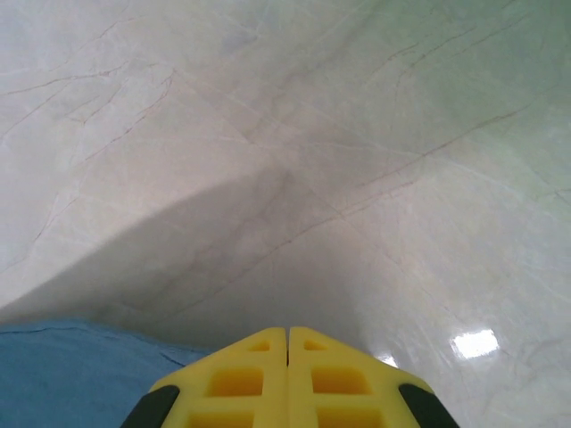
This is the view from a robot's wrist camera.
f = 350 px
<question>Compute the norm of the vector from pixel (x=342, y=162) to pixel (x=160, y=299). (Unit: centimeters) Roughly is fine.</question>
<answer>~10 cm</answer>
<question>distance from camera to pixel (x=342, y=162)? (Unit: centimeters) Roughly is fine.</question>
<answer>~13 cm</answer>
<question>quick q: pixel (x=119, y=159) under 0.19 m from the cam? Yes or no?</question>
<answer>yes</answer>
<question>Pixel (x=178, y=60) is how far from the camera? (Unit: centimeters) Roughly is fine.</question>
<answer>~13 cm</answer>
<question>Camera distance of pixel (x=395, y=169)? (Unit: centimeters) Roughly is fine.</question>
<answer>~13 cm</answer>
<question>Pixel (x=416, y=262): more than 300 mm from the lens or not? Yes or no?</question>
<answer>no</answer>
